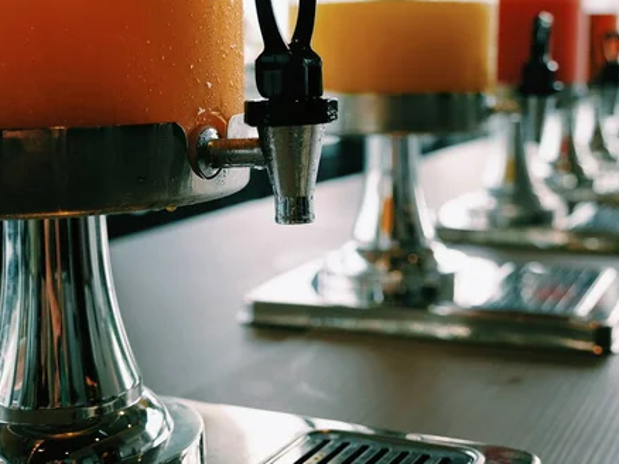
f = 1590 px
### What's the distance to the dispenser spout at [289, 89] from the camera position?
Along the camera's viewing axis, the dispenser spout at [289, 89] is 77.0 cm out.

### Tell me if the chrome spigot nozzle at [293, 169] would slide into a 4.5 cm opening without touching the sides.
yes

### How far into the scene is the chrome spigot nozzle at [293, 169], counting from the camera?
The camera sees the chrome spigot nozzle at [293, 169] at a depth of 78.0 cm.

### How long does the chrome spigot nozzle at [293, 169] measure from end to end?
Taking its longest dimension, the chrome spigot nozzle at [293, 169] measures about 4.8 cm.

